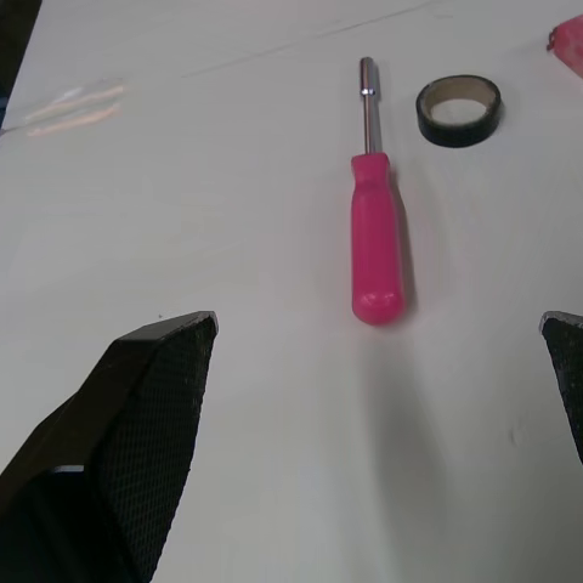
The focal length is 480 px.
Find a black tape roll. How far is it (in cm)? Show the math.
Pixel: (473, 88)
Endpoints: (417, 111), (499, 111)
Apparent size = 499 - 417 = 82 px
Real size ≈ 4.1 cm
Distance = focal length · real size / apparent size = 480 · 4.1 / 82 = 24.0 cm
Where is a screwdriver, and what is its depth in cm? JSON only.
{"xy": [378, 288], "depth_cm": 18.1}
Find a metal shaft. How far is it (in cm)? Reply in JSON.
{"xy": [369, 79], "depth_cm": 27.9}
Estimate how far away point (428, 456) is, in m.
0.162
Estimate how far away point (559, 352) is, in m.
0.093
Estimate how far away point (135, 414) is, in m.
0.064
